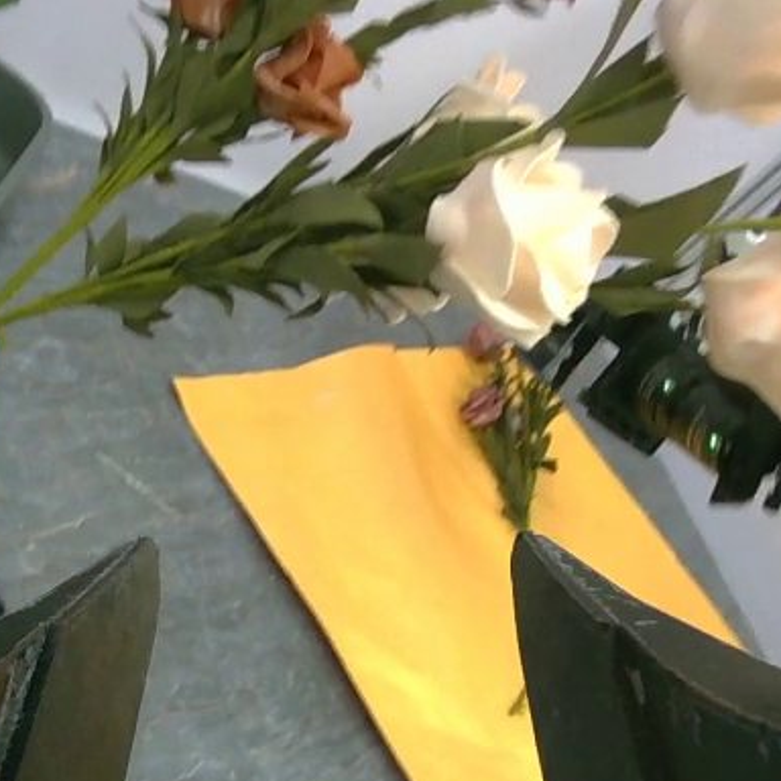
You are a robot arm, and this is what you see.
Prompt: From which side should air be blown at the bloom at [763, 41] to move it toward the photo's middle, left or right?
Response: right

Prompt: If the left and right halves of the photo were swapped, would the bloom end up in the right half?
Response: no

